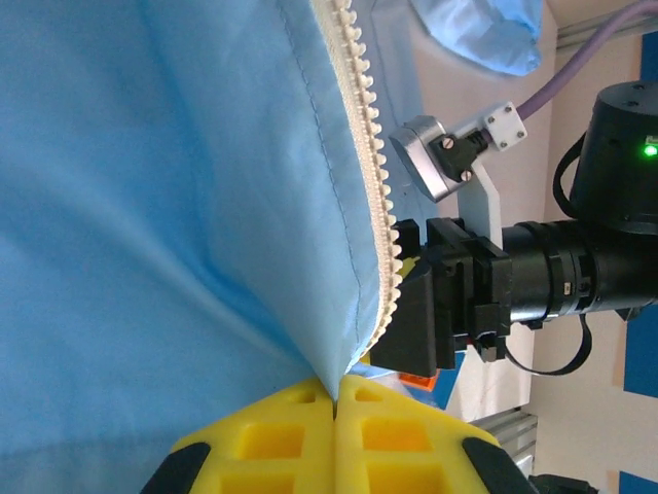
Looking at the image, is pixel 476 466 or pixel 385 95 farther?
pixel 385 95

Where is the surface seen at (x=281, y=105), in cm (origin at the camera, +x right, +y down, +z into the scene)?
(-1.0, -2.9, 8.4)

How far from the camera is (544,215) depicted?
29.16 inches

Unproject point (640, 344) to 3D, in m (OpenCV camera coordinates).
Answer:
(0.501, 0.158, 0.645)

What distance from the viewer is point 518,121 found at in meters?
0.195

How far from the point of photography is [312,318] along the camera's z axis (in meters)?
0.088

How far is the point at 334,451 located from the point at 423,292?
13.9 centimetres

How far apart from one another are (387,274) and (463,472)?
0.045 meters

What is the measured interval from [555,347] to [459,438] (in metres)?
0.772

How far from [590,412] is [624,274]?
595 millimetres

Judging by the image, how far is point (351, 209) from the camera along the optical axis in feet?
0.282

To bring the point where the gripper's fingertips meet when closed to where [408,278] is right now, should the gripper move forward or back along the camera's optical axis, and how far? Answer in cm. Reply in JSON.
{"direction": "forward", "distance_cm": 10.2}

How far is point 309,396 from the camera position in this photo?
0.268 ft

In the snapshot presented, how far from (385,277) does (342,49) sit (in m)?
0.049

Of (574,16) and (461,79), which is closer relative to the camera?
(461,79)

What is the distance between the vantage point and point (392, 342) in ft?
0.666

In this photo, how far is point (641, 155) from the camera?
0.184 m

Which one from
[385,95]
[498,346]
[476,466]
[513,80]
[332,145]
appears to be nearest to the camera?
[476,466]

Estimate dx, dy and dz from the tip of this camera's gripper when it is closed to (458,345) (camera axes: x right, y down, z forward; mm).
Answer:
(72, 21, 136)

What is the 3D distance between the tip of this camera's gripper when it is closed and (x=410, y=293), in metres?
0.108

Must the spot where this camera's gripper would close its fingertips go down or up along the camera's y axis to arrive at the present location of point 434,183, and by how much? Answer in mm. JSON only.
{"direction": "up", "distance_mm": 67}

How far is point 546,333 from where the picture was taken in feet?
2.389

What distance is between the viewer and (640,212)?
0.197 m

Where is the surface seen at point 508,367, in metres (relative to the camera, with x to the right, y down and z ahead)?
(0.273, 0.185, 0.613)

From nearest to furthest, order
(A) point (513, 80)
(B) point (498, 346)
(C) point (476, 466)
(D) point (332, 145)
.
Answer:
(C) point (476, 466) < (D) point (332, 145) < (B) point (498, 346) < (A) point (513, 80)

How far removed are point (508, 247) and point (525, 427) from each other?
1.978 ft

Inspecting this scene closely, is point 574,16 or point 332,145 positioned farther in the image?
point 574,16
